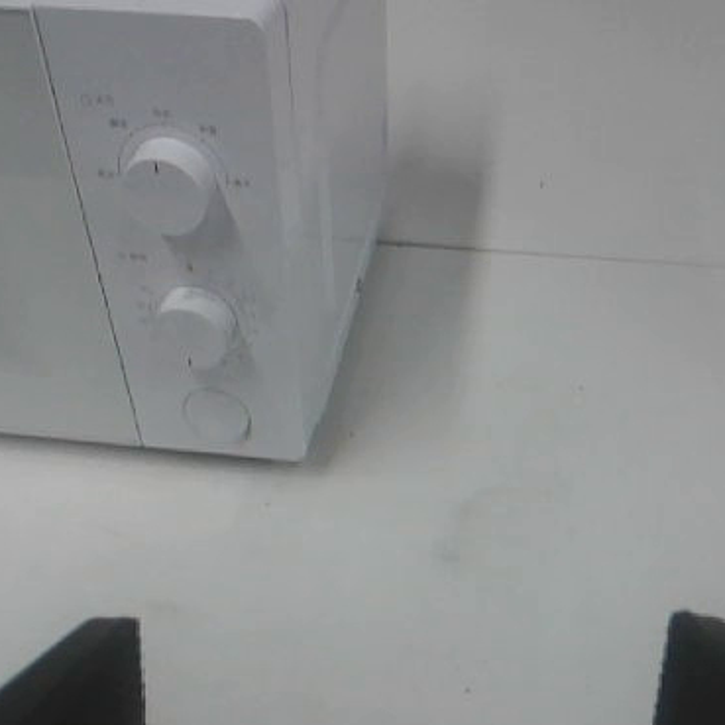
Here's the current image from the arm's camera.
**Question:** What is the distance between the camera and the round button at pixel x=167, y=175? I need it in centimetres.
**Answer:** Around 40.2 centimetres.

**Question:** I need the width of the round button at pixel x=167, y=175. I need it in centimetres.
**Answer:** Around 3.7 centimetres.

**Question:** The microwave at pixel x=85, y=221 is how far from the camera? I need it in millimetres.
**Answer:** Around 442 millimetres.

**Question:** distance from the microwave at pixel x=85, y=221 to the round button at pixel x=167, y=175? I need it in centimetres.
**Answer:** Around 6.2 centimetres.

